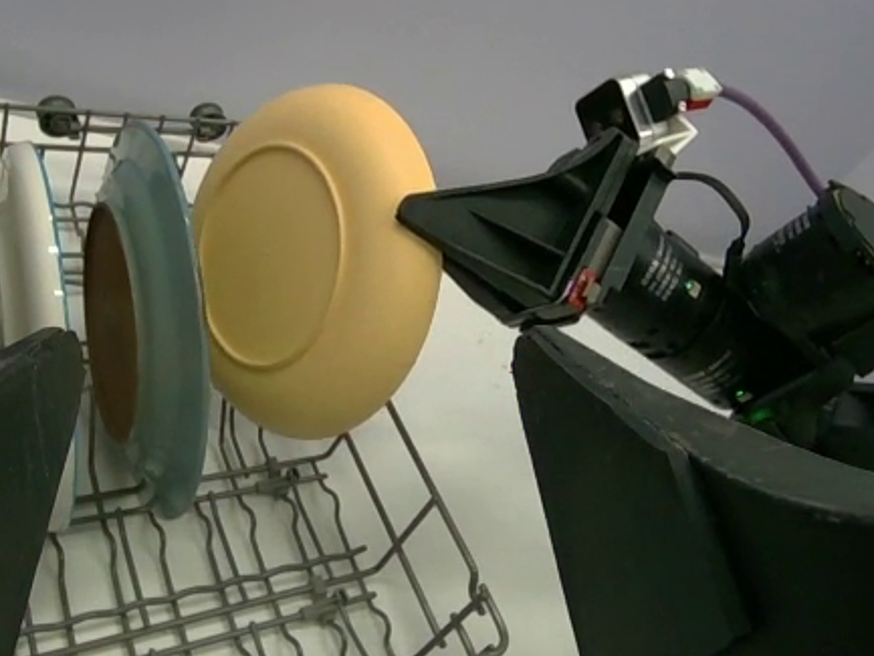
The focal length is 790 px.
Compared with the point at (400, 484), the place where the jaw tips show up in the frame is higher.
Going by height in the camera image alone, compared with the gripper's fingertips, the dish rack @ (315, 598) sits lower.
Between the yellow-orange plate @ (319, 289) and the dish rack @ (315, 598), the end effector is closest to the yellow-orange plate.
